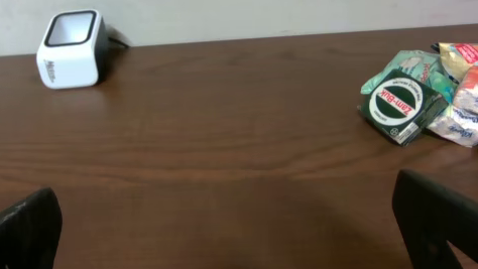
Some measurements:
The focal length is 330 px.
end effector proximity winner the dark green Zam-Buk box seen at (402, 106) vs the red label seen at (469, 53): the dark green Zam-Buk box
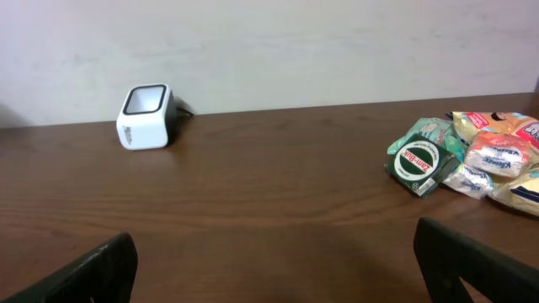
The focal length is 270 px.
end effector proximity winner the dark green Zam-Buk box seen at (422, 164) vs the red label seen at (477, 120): the dark green Zam-Buk box
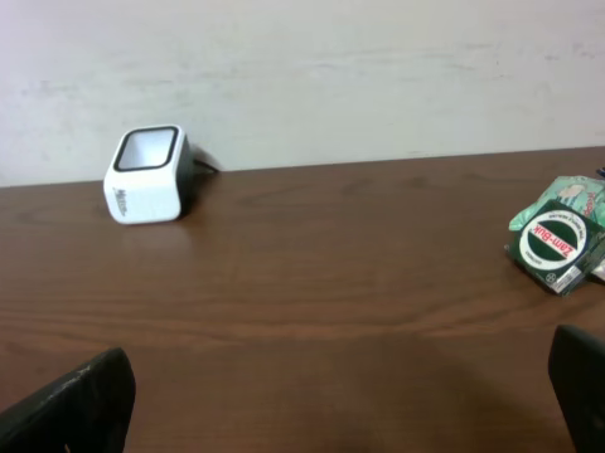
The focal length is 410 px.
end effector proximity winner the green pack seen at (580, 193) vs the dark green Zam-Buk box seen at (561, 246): the dark green Zam-Buk box
